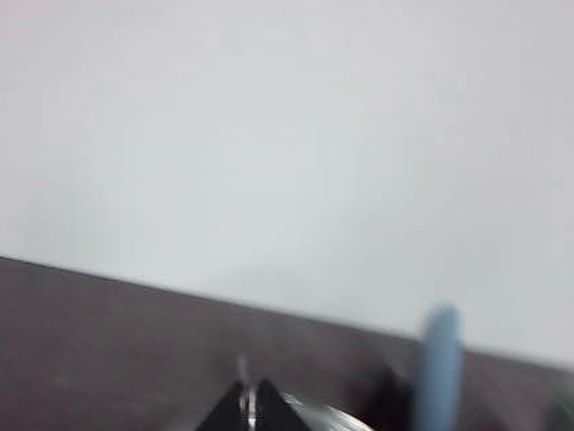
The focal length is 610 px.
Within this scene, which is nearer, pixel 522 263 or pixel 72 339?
pixel 72 339

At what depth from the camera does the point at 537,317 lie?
3.319ft

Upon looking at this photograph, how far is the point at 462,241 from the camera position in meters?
0.905

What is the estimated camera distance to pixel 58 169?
0.707 meters

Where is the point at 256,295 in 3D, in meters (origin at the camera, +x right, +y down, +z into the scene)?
(-0.044, 0.113, 0.857)

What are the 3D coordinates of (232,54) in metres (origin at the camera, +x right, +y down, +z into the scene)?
(-0.063, -0.184, 0.706)

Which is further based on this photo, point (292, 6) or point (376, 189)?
point (376, 189)

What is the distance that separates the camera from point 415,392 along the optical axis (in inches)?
23.42

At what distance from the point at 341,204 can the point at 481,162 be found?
20.1 cm

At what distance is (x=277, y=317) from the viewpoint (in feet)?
2.808

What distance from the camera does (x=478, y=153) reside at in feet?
2.776

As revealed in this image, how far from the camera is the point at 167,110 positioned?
71.2cm

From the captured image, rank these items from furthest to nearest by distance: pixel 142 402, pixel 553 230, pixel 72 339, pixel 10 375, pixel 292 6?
pixel 553 230 > pixel 292 6 > pixel 72 339 > pixel 142 402 > pixel 10 375

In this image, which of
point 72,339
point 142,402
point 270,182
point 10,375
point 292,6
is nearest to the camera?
point 10,375

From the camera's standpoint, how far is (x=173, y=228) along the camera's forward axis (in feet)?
2.559

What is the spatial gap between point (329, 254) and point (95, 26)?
42.2 cm

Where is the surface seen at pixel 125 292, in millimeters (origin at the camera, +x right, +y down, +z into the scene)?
(-207, 98, 764)

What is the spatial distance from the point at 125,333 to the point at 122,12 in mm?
354

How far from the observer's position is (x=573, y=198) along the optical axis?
3.010 feet

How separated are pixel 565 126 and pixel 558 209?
129mm

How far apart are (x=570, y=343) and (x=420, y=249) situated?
37.4 cm

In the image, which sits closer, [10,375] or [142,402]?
[10,375]

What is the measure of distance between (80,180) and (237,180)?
19.1 cm
